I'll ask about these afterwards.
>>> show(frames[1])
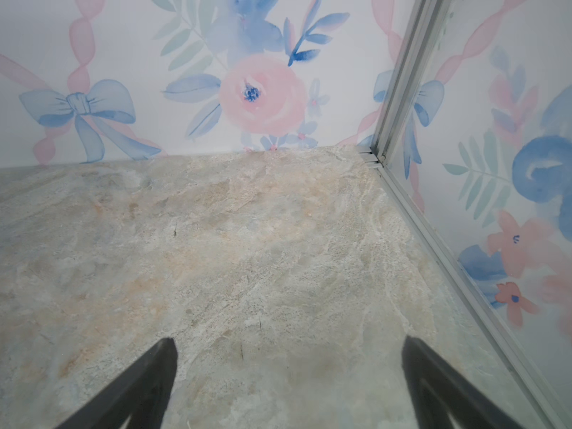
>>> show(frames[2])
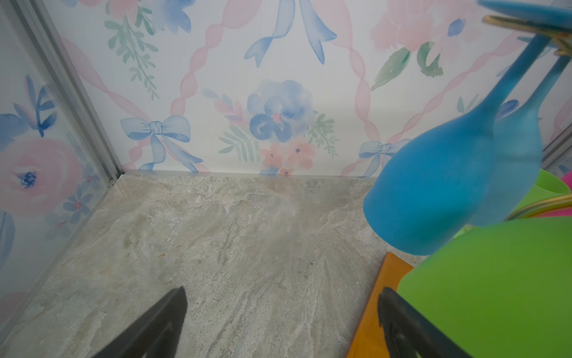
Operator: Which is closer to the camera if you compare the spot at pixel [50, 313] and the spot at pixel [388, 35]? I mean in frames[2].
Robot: spot at pixel [50, 313]
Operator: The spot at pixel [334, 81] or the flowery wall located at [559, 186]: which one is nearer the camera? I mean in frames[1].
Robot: flowery wall located at [559, 186]
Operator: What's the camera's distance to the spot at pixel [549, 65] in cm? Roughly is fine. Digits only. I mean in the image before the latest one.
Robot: 23
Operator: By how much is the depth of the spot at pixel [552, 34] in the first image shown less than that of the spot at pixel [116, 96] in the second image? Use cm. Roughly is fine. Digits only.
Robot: 18
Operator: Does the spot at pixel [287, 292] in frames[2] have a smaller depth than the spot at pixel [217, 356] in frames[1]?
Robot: no
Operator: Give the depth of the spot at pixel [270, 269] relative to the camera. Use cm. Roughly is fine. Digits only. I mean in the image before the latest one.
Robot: 28
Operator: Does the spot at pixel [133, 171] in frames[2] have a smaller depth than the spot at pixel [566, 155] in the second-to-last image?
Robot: no
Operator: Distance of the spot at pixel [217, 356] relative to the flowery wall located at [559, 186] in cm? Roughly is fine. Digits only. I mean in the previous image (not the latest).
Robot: 36
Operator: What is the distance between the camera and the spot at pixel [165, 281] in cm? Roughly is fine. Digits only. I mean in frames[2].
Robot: 31
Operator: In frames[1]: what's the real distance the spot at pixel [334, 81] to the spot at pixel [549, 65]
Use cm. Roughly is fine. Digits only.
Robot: 26
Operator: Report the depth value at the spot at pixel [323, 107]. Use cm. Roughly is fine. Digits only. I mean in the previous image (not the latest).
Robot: 43
